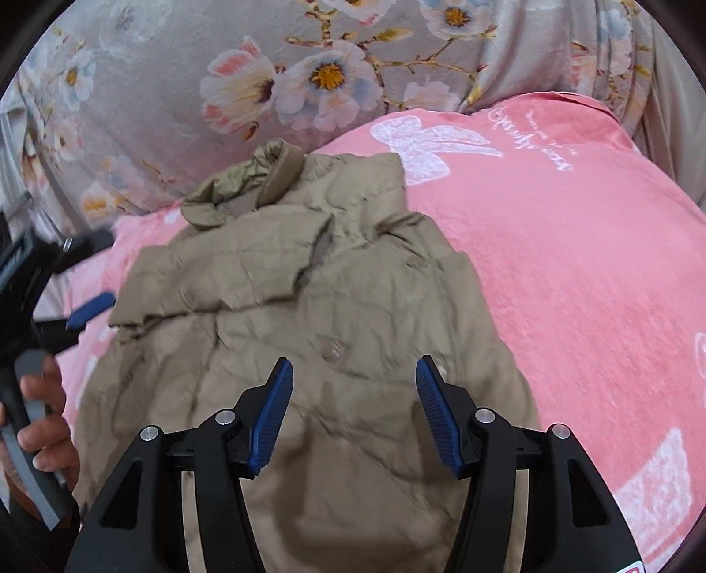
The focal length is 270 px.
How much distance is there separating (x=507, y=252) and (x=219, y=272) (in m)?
0.29

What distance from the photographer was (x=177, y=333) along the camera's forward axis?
23.7cm

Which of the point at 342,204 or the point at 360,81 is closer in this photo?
the point at 342,204

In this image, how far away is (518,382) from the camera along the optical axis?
0.12m

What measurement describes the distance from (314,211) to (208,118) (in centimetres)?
38.3

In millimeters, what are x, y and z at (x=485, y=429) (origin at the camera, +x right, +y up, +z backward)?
(39, -39, -67)

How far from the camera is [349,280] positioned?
0.711 feet

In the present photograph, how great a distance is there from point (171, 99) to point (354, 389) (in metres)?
0.62

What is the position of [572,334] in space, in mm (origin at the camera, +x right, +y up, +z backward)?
(162, -28, -154)

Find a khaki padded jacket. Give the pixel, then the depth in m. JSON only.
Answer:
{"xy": [309, 317], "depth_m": 0.202}

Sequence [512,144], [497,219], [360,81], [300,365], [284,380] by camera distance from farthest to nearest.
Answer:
[360,81]
[512,144]
[497,219]
[300,365]
[284,380]

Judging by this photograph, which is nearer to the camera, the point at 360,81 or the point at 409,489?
the point at 409,489

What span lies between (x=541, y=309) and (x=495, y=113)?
1.717 feet

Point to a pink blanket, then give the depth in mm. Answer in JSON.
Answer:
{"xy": [573, 263], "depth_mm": 191}

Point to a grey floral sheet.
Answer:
(176,65)

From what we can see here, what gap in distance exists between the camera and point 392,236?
0.797 ft

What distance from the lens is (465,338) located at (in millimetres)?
155

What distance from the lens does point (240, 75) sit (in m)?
0.35

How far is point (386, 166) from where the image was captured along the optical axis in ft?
1.03

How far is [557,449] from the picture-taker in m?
0.05
